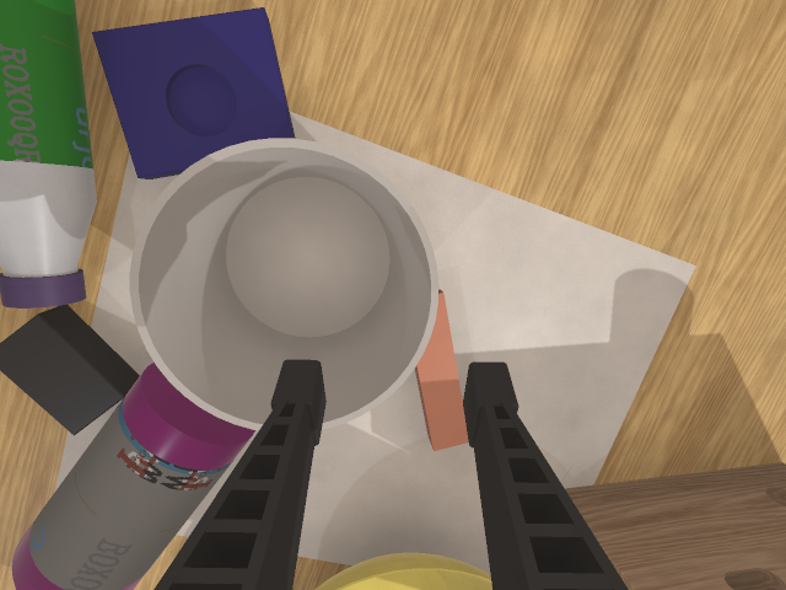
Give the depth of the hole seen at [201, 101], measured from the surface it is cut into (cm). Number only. 0.4
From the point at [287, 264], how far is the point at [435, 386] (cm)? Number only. 10.6
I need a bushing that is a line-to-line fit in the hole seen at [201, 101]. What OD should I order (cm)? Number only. 3.1
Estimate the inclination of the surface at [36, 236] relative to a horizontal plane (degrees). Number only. 37
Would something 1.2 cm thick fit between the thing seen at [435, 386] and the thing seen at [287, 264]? no
